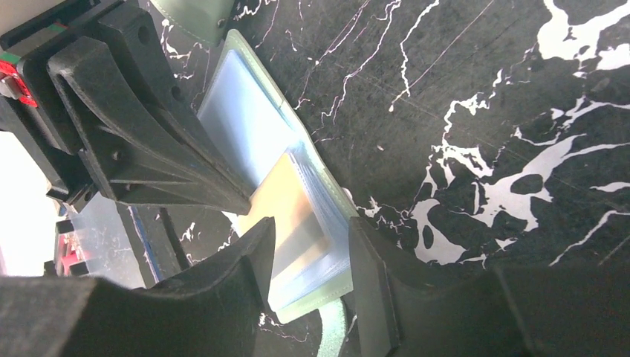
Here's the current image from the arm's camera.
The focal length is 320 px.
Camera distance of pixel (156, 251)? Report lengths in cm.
37.6

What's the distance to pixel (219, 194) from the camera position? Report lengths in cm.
19.2

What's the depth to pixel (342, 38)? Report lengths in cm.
14.6

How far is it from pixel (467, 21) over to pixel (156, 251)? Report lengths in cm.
38.3

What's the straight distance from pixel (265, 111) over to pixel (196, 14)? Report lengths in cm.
7.7

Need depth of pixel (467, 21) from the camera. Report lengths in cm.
11.0

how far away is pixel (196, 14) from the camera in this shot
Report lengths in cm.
19.4

